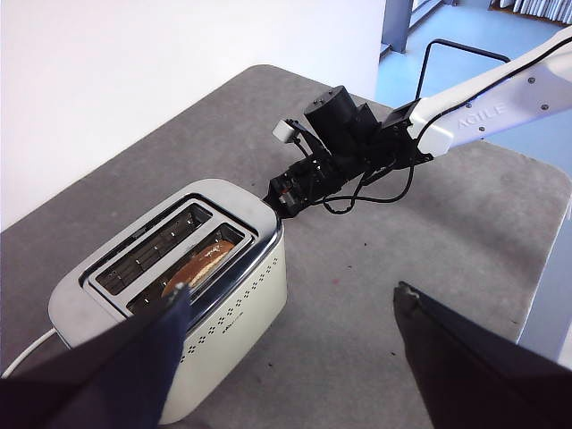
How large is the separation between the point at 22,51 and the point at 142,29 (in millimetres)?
225

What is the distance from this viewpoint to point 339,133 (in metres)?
0.54

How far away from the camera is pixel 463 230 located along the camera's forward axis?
689 mm

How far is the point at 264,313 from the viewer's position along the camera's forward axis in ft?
1.72

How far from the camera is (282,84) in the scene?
3.332 ft

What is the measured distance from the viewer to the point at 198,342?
417 mm

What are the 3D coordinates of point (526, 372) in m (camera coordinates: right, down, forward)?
(0.044, 0.030, 0.077)

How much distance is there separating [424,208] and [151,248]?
0.47m

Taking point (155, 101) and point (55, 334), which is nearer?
point (55, 334)

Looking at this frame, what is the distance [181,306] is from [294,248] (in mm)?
562

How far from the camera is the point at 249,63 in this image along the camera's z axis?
108.3 cm

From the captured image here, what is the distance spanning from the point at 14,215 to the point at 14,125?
16.5 centimetres

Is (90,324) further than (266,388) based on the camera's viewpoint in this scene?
No

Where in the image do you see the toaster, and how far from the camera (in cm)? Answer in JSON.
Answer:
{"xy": [170, 295], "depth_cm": 11.9}

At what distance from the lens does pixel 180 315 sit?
0.382ft

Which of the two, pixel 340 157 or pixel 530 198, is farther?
pixel 530 198

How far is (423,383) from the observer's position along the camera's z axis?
0.11 metres

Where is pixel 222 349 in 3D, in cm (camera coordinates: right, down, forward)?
(-8.1, 15.4, 46.6)
